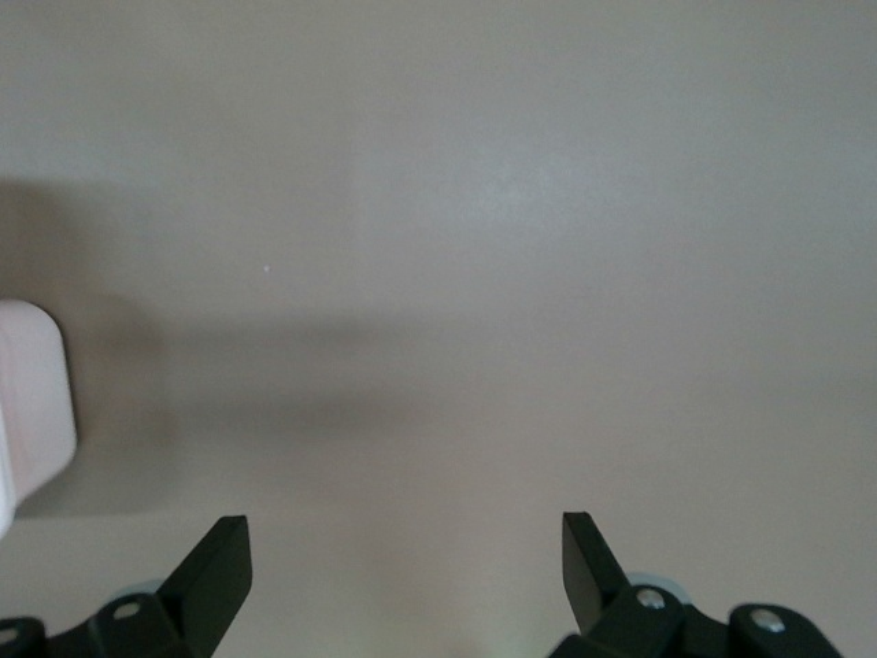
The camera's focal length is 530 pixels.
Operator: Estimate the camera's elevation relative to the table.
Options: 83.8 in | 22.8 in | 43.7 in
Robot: 22.8 in
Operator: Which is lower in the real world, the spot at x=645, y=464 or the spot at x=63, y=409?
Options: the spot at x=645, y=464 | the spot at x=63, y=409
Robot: the spot at x=645, y=464
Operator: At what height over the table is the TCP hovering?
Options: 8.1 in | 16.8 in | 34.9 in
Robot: 16.8 in
